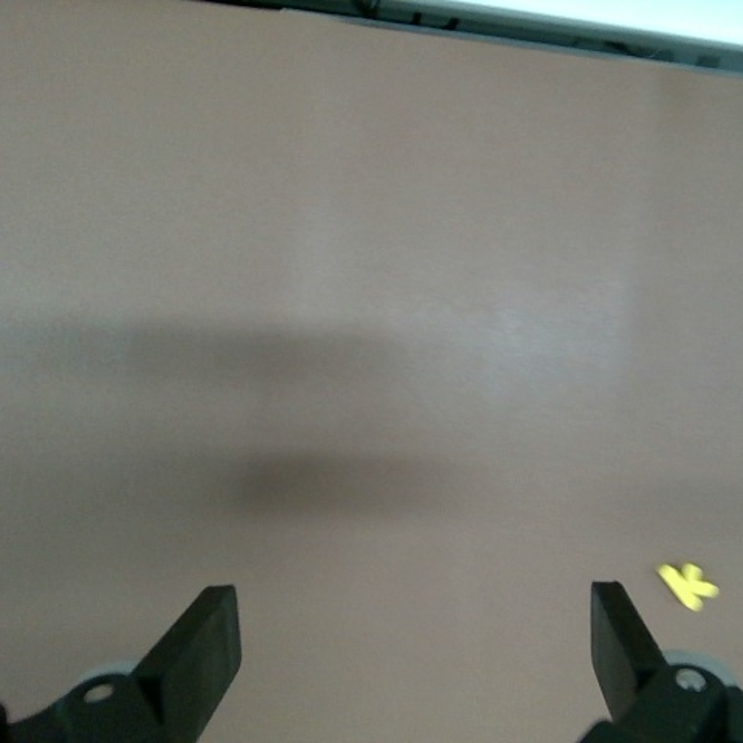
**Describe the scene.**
A mostly empty beige surface fills the view, with soft shadows and faint reflections across it. A small yellow piece lies toward the lower right, and two black gripper fingers reach in from the bottom corners. A bright strip shows beyond the surface's edge at the top right.

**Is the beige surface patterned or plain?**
It is plain, with only soft shadows and faint reflections on it.

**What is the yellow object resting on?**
A plain beige surface

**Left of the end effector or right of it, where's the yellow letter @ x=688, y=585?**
right

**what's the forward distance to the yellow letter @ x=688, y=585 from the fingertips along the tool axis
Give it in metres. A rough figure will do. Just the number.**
0.20

